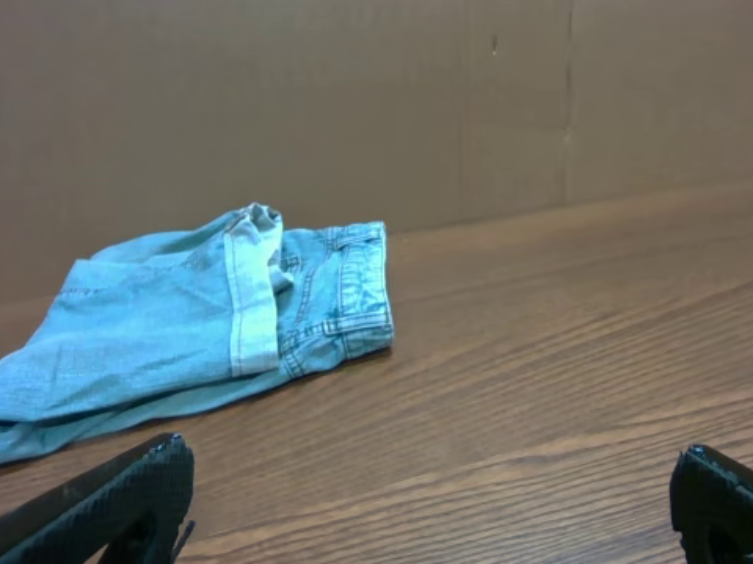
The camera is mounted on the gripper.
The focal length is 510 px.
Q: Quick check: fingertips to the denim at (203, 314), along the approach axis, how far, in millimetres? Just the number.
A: 277
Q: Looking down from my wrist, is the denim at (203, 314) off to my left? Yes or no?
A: Yes
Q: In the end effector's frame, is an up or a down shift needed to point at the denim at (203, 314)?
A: down
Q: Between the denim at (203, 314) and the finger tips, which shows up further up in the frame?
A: The denim at (203, 314)
